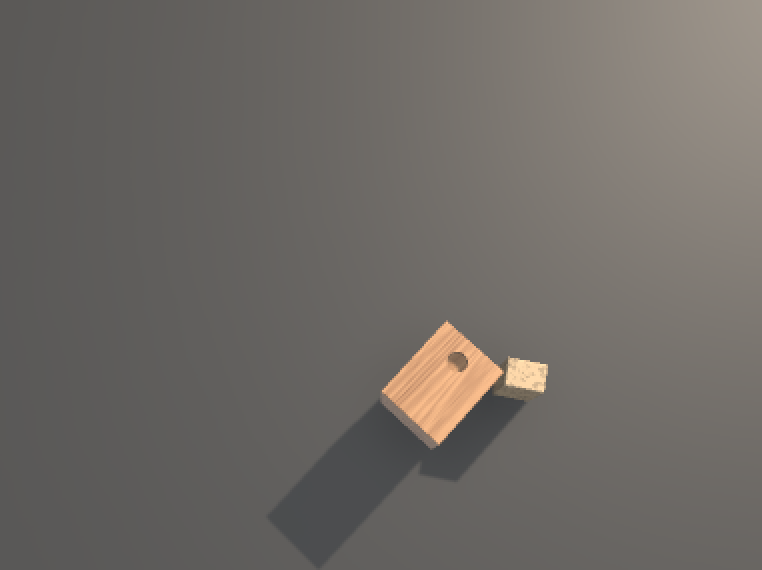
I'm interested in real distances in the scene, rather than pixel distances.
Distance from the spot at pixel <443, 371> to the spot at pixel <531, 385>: 6.2 cm
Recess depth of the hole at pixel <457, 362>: 0.6 cm
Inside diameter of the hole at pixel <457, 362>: 1.3 cm
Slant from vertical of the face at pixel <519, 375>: 88°
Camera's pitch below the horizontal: 76°
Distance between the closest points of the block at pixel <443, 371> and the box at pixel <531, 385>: 0.4 cm
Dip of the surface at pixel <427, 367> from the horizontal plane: 0°
